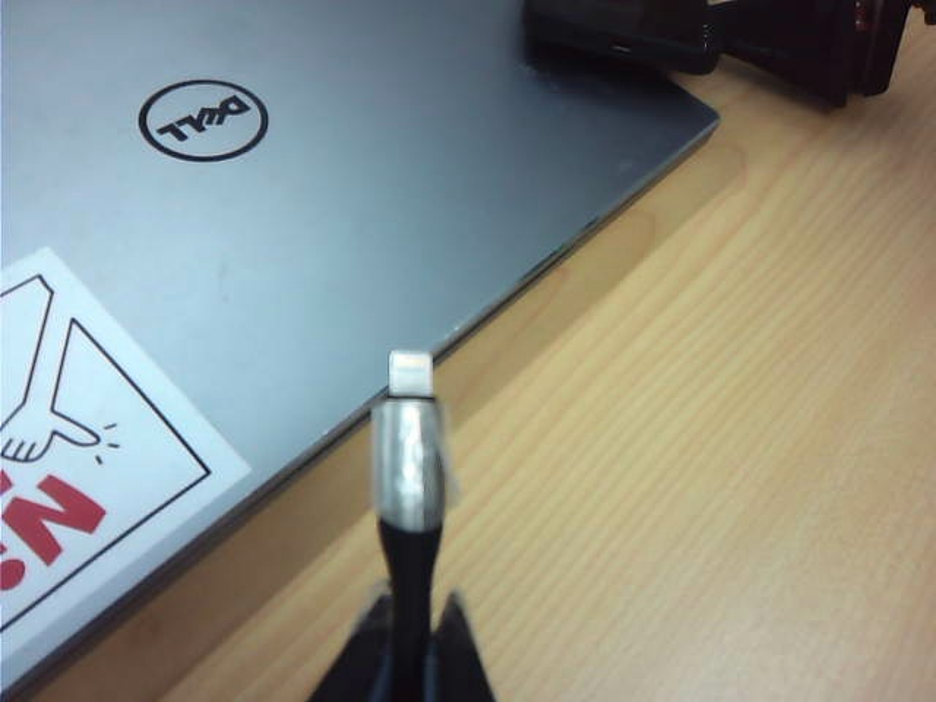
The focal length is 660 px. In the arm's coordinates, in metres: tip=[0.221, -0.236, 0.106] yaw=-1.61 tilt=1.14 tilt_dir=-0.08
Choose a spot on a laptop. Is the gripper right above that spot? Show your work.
Laptop: pixel (261, 196)
Going straight down, the gripper lands at: (415, 618)
Gap right in the picture ~ -0.057 m
Gap up in the picture ~ 0.136 m
Picture right, in the arm's axes = (cos(yaw), sin(yaw)) = (cos(-1.61), sin(-1.61)) = (-0.039, -0.999)
Picture up, in the arm's axes = (-sin(yaw), cos(yaw)) = (0.999, -0.039)
Move = gap right * picture right + gap up * picture up = -0.057 * (-0.039, -0.999) + 0.136 * (0.999, -0.039) = (0.138, 0.052) m
Target = tip + move = (0.221, -0.236) + (0.138, 0.052) = (0.359, -0.184) m
Distance to move = sqrt(0.138**2 + 0.052**2) = 0.147 m
Lined up (within 0.02 m)? 0.147 >= 0.02, so no
